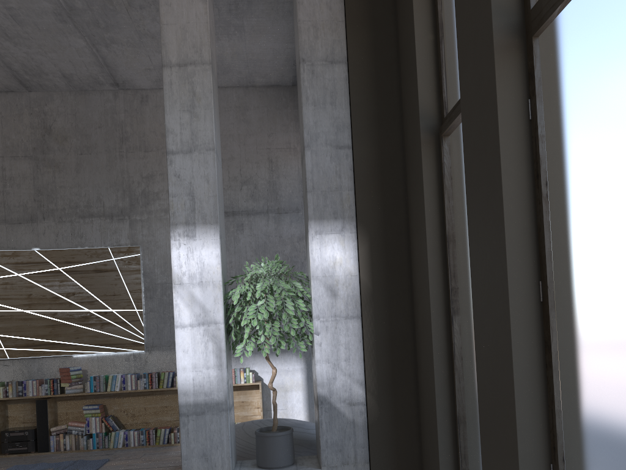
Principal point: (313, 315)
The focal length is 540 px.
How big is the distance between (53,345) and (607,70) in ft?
24.3

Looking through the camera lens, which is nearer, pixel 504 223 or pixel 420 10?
pixel 504 223

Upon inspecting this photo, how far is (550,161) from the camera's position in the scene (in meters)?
2.59

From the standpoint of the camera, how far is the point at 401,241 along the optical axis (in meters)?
4.54

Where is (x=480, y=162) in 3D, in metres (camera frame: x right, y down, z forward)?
(0.92, -0.84, 2.93)

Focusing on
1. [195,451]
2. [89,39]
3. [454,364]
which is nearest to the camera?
[454,364]

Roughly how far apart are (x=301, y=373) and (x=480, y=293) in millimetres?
5054

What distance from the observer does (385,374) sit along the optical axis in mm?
4511

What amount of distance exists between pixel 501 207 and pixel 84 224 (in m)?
6.61

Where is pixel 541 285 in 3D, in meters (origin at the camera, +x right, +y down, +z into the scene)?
(1.14, -0.15, 2.67)

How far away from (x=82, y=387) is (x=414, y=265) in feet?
17.1

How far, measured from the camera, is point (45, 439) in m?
7.35

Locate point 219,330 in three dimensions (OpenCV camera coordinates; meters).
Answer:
(-0.78, 0.12, 4.43)

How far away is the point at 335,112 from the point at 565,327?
285 cm

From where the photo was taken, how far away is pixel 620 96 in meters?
2.06

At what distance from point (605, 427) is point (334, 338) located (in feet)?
8.15

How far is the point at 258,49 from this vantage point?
6863 mm

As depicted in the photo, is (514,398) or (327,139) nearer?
(514,398)

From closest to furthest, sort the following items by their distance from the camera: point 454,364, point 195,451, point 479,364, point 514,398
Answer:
point 514,398 → point 479,364 → point 454,364 → point 195,451

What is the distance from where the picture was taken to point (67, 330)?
7.59 metres

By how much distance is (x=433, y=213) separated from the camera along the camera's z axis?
4055 mm

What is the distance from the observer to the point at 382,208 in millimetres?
4538
